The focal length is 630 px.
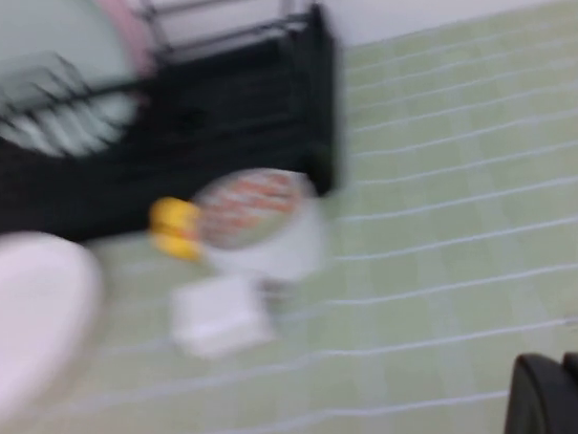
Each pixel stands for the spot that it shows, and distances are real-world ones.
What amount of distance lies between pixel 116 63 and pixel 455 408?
1.444 feet

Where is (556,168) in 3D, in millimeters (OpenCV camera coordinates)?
(189, -35, 450)

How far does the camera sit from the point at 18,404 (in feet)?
1.45

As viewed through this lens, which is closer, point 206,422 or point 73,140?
point 206,422

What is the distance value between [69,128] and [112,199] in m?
0.13

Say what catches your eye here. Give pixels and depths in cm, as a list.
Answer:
- tape roll (258, 221): 49.3 cm

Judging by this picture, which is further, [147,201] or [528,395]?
[147,201]

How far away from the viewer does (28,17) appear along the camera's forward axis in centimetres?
59.2

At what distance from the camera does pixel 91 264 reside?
52.2 cm

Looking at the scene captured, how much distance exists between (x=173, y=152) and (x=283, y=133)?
0.336ft

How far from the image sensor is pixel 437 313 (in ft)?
1.27

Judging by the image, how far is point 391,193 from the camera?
480 mm

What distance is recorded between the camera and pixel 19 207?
0.59m

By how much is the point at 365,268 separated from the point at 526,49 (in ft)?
0.94

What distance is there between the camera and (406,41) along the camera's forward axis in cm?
65.0

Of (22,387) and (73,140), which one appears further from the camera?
(73,140)

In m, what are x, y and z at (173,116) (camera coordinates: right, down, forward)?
(-0.114, -0.100, 0.638)

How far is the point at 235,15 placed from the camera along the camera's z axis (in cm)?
70.8
